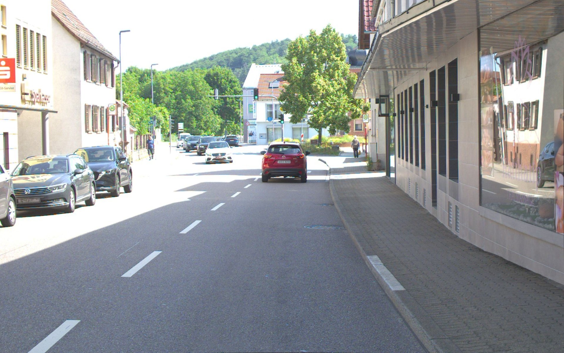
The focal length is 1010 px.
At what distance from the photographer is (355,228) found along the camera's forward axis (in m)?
18.6

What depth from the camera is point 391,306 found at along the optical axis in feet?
33.1

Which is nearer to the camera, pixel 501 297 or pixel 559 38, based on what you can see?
pixel 501 297

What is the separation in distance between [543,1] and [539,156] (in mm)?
2059

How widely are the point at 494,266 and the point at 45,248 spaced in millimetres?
6946

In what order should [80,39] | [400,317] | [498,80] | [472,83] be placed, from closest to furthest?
[400,317]
[498,80]
[472,83]
[80,39]

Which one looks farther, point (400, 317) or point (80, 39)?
point (80, 39)

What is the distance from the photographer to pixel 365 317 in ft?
30.6

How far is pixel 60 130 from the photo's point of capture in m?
42.3

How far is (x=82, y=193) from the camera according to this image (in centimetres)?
2519

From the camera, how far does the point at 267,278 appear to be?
40.0 ft

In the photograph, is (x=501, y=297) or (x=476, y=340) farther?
(x=501, y=297)

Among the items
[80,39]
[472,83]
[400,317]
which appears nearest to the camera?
[400,317]

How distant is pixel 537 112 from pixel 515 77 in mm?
609

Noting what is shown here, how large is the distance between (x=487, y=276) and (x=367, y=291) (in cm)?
132

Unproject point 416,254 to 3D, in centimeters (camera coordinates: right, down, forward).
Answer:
(185, 110, 1362)

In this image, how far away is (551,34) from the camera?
11277 mm

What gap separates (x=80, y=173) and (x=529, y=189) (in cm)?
1494

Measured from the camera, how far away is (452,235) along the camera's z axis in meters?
16.0

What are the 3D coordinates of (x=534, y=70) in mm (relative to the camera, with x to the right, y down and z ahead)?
(3318, -1332, 13135)

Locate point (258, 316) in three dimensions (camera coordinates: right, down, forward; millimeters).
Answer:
(-206, 1329, 9354)

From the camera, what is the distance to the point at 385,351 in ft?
25.7

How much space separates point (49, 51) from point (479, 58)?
2899 cm
